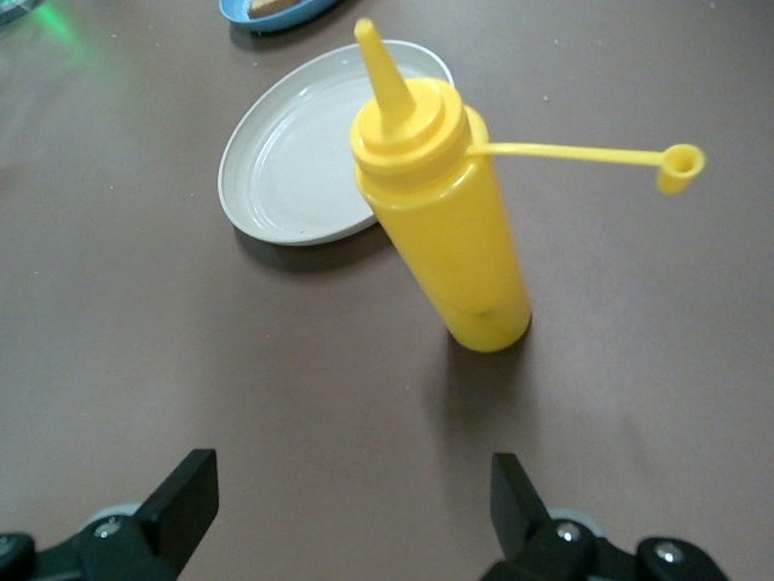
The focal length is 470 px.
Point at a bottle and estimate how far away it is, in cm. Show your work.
Position in the image: (433, 196)
Edges: (366, 200), (494, 169)
Size in pixels = sqrt((494 - 366)^2 + (200 - 169)^2) = 132 px
True size: about 4.3 cm
Depth = focal length * true size / size in pixels = 470 * 4.3 / 132 = 15.3 cm
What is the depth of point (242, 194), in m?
0.37
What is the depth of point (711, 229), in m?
0.24
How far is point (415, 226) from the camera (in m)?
0.16
